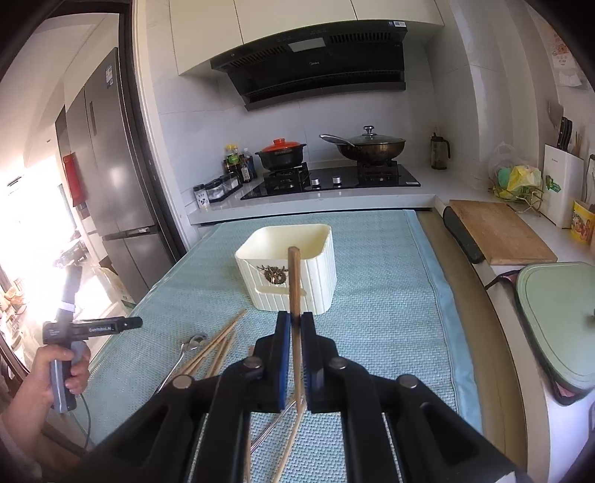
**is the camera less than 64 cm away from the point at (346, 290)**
yes

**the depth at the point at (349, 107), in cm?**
~104.0 cm

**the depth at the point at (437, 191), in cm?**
~67.1 cm

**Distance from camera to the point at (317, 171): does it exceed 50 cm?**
yes

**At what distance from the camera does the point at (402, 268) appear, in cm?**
~47.5 cm

